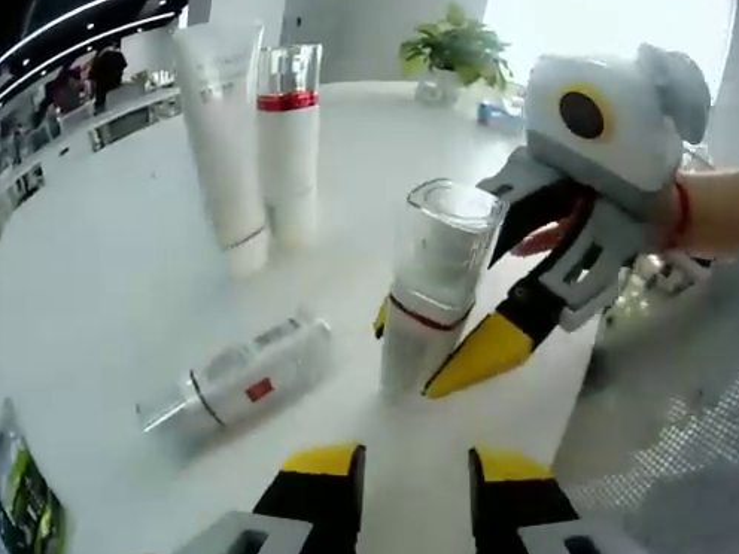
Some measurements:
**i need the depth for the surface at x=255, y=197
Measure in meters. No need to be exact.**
0.21 meters

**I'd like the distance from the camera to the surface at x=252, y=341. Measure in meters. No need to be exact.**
0.16 meters

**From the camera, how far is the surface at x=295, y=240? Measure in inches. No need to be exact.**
10 inches

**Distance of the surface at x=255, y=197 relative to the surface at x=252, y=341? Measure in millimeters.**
106 millimeters

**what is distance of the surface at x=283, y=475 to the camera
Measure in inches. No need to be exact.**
3 inches

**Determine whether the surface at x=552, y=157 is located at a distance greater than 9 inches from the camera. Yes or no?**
no

